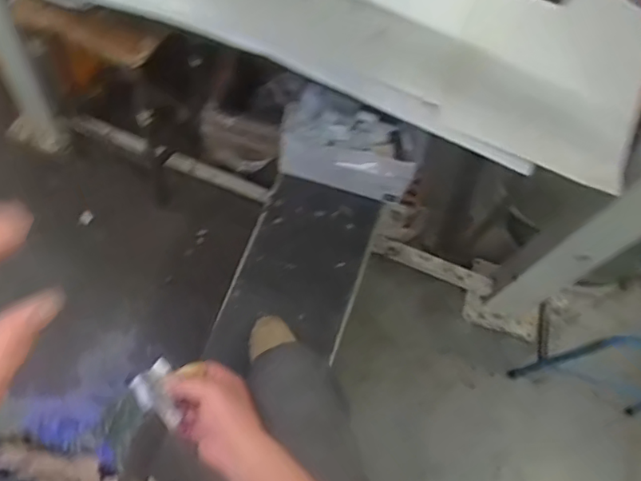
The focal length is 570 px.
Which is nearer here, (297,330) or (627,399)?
(297,330)

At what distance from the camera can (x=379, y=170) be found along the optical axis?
50.18 inches

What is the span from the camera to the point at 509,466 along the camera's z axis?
1531 millimetres

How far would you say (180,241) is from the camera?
1.586m

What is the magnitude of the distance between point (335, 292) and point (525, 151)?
45.7 cm

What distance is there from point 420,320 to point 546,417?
390 mm

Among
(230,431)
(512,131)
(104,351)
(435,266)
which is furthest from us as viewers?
(435,266)

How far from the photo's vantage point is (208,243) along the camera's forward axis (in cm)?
156.8

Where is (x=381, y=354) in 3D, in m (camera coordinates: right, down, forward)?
(0.157, 0.305, 1.550)

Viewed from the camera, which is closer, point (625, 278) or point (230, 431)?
point (230, 431)

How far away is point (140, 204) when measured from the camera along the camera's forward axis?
1607 mm

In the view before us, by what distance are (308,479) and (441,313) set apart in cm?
108.4

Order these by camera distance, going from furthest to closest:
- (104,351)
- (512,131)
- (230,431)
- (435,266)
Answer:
(435,266), (104,351), (512,131), (230,431)

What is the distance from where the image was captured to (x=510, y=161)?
1.004 m

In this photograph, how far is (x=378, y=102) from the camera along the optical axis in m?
1.094

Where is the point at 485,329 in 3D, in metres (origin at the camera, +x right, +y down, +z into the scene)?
(0.428, 0.235, 1.567)

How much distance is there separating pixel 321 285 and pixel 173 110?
0.682m

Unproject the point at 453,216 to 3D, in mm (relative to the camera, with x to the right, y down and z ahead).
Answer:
(374, -67, 1699)

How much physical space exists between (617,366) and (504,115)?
636 mm

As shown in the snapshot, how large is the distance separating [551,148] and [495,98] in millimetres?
133

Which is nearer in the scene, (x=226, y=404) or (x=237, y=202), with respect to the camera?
(x=226, y=404)

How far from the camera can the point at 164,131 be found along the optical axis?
5.156ft

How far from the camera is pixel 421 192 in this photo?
5.594 feet
